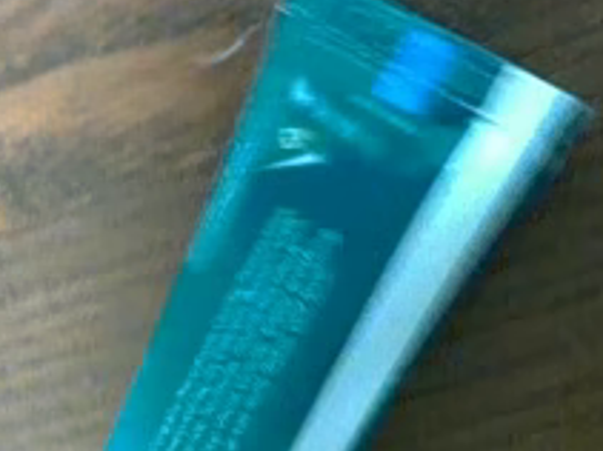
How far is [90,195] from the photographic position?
120 millimetres

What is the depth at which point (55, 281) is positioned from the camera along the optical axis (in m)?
0.123

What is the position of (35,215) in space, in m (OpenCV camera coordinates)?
(-0.032, -0.001, 0.123)

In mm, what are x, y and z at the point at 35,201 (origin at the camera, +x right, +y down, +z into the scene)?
(-32, -3, 123)

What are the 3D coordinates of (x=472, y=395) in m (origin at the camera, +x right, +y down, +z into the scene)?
(0.019, 0.019, 0.100)

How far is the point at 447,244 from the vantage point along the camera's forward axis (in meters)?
0.093

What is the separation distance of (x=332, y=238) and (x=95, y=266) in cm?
3.7

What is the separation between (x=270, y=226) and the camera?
99mm

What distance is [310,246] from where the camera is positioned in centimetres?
9.7

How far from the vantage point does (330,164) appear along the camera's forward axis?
9.6 cm

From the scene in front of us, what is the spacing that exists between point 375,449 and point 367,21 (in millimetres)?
47

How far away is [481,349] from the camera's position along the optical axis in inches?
3.90

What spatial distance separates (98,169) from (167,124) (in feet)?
0.036

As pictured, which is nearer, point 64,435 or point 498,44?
point 498,44

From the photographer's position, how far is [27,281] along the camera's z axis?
4.91 inches

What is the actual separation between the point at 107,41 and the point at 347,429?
0.054 metres

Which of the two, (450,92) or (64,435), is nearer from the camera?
(450,92)

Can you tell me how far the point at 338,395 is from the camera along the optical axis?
0.099 meters

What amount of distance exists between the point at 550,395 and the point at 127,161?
0.188 feet

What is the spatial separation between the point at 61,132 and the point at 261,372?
0.042 m
